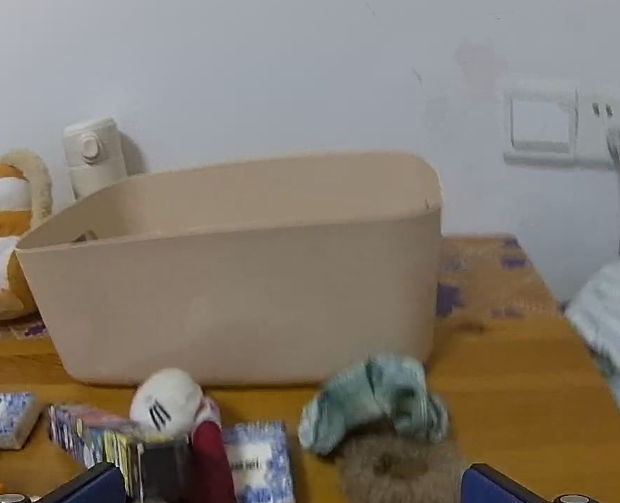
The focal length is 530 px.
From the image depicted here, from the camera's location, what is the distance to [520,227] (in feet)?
1.884

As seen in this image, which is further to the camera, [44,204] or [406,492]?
[44,204]

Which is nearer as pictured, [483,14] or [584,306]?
[584,306]

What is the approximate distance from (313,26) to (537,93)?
0.810 ft

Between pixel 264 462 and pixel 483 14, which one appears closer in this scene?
pixel 264 462

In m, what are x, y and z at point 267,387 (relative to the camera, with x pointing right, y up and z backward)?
(-0.028, -0.091, -0.346)

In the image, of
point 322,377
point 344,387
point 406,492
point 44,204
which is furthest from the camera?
point 44,204

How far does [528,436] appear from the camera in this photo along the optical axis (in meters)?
0.272

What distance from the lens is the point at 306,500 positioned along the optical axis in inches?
9.66

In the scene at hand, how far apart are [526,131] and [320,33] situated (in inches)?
9.56

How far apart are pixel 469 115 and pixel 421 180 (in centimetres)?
17.1

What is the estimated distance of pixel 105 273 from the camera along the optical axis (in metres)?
0.306

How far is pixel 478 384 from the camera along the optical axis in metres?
0.324

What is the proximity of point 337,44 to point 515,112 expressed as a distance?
0.201 metres

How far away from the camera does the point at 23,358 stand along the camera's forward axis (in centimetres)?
42.4

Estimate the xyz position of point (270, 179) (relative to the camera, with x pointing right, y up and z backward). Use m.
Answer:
(-0.036, 0.067, -0.482)

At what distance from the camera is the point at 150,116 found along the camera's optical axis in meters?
0.577

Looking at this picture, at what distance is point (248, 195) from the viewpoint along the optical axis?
489 millimetres

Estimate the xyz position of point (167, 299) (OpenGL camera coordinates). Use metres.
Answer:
(-0.086, -0.028, -0.309)

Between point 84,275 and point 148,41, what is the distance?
13.81 inches

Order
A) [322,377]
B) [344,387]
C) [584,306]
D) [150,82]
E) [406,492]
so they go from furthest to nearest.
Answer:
1. [150,82]
2. [584,306]
3. [322,377]
4. [344,387]
5. [406,492]

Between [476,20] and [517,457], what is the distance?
0.441 m

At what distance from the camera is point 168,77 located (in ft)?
1.836
